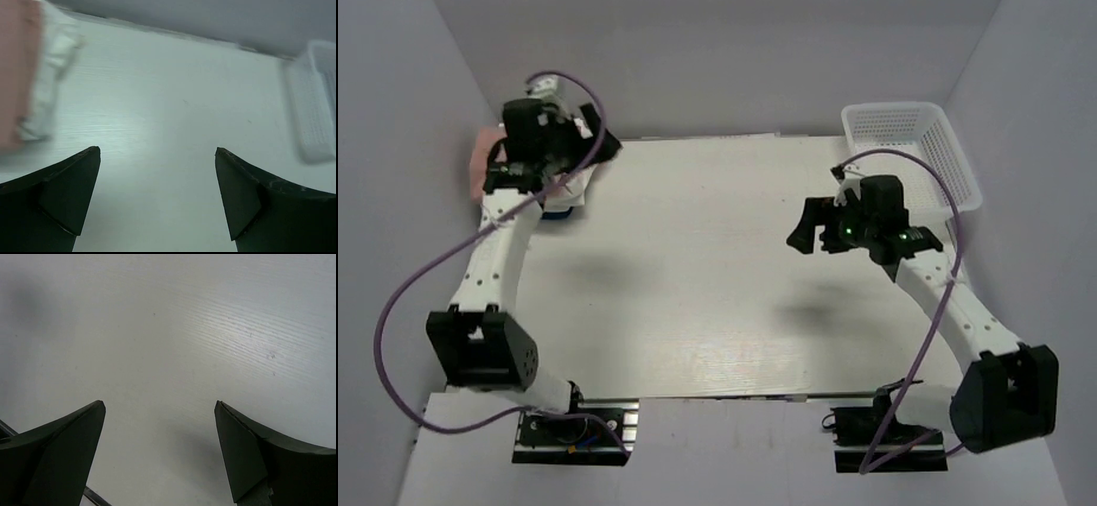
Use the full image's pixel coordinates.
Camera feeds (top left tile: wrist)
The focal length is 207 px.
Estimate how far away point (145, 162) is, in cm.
43.5
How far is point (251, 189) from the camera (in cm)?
8.6
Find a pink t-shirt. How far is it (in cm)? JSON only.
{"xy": [15, 79], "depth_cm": 26.8}
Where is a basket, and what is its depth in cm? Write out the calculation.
Position in the image: (315, 105)
Edge pixels: (309, 42), (309, 162)
Apparent size = 162 - 42 = 120 px
True size ≈ 36.6 cm
Depth = focal length * true size / apparent size = 207 * 36.6 / 120 = 63.1 cm
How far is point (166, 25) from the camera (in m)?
0.513
